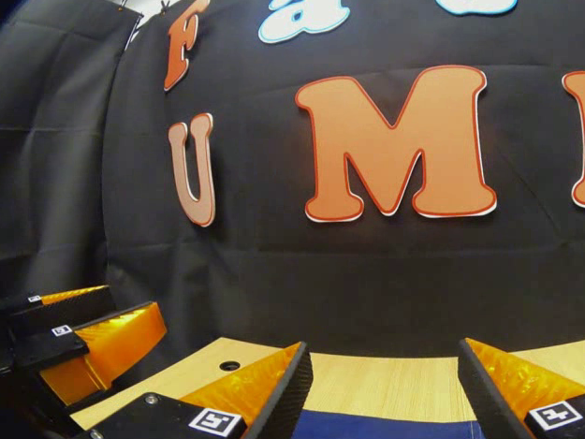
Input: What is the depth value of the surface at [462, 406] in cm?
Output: 37.6 centimetres
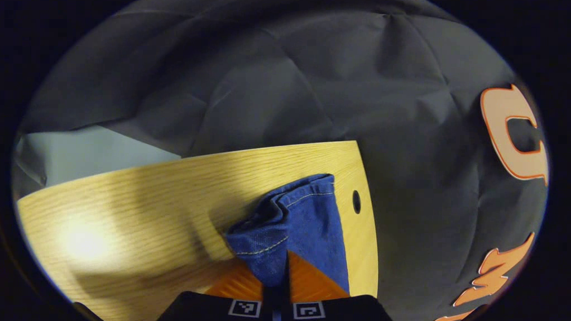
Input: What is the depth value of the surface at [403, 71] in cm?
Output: 34.4 centimetres
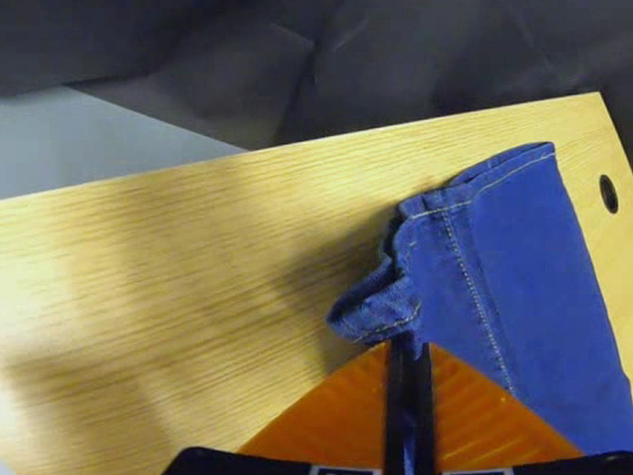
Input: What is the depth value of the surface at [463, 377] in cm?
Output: 11.3 centimetres
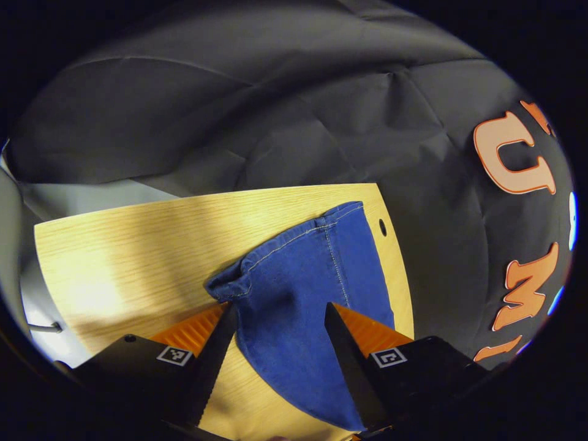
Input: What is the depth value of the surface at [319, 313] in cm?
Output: 21.1 centimetres
